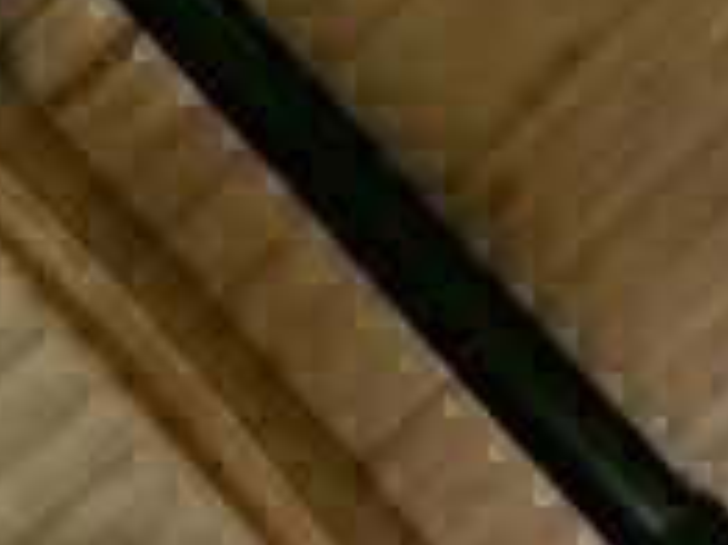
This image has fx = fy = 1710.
- distance from camera to the point at (191, 152): 47.2 cm
- the point at (608, 69) depth: 45.5 cm
- the point at (608, 69) ↔ the point at (619, 380) distance: 8.3 cm
- the point at (552, 253) range from camera: 45.3 cm
- viewer distance to the point at (452, 119): 46.2 cm
- depth at the point at (147, 75): 47.5 cm
- sensor-to-point at (580, 303) distance: 45.0 cm
